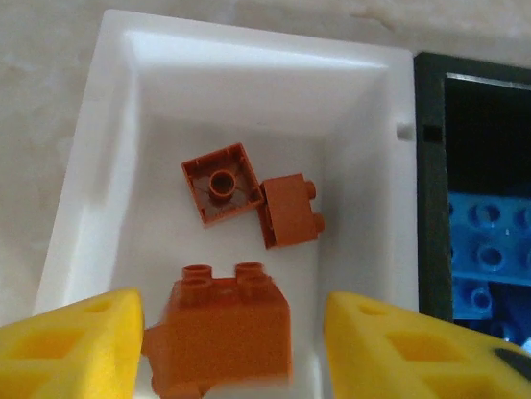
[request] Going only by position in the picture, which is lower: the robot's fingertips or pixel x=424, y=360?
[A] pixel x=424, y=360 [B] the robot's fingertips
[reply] [A]
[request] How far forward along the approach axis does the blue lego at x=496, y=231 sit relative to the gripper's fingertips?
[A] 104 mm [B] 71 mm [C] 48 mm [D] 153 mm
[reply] [C]
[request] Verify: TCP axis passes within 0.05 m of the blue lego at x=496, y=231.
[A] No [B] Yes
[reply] [A]
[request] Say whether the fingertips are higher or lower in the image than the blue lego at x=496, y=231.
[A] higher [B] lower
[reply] [B]
